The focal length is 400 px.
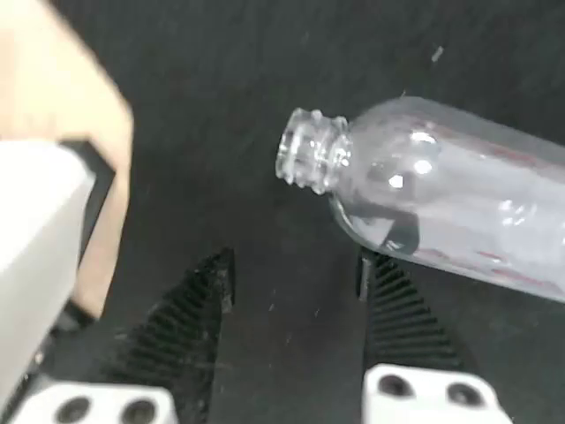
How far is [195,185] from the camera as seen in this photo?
0.13 metres

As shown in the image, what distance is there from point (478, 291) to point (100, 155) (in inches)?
5.61

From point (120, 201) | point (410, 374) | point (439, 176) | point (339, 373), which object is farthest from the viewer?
point (339, 373)

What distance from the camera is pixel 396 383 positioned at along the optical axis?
0.08 m

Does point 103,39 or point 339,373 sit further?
point 339,373

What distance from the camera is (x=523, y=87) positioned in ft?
0.38

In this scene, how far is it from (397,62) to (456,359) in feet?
0.26

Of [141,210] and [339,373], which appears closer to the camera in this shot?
[141,210]

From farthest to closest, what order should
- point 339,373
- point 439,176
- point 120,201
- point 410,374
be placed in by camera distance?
point 339,373 → point 120,201 → point 439,176 → point 410,374

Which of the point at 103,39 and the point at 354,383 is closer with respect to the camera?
the point at 103,39

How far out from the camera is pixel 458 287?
0.15m

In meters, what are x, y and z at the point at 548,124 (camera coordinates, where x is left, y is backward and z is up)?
(-0.083, -0.123, 0.025)

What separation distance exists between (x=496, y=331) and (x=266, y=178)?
0.381 feet

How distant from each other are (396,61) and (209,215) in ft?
0.24

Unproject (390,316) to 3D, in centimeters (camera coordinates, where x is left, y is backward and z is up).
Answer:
(-2.8, -9.8, -2.7)

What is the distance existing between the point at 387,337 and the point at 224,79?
3.13 inches

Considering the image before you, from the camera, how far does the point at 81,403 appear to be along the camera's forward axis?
3.03 inches

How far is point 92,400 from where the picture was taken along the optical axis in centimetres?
7.6

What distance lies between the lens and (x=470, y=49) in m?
0.11

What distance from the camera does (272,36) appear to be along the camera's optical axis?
107 mm

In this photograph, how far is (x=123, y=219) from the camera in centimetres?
13.4

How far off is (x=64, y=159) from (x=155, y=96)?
3.2 cm

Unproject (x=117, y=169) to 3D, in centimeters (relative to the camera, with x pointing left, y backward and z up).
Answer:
(5.0, -12.5, 1.2)
